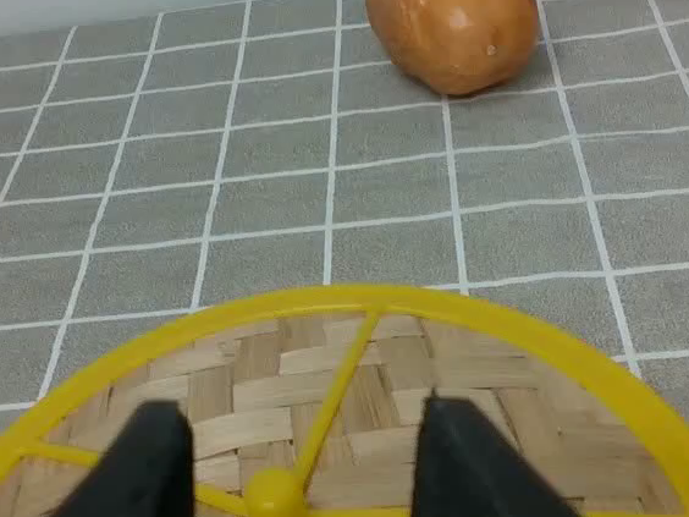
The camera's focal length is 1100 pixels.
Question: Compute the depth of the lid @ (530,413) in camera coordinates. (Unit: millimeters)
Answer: around 293 mm

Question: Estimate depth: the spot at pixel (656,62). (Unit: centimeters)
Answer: around 45.3 cm

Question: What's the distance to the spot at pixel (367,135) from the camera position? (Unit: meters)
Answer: around 0.445 m

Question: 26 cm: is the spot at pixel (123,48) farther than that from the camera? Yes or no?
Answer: yes

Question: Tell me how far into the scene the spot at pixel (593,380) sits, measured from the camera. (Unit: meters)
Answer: around 0.299 m

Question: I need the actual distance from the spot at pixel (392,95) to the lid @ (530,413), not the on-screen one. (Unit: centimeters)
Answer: around 20.5 cm

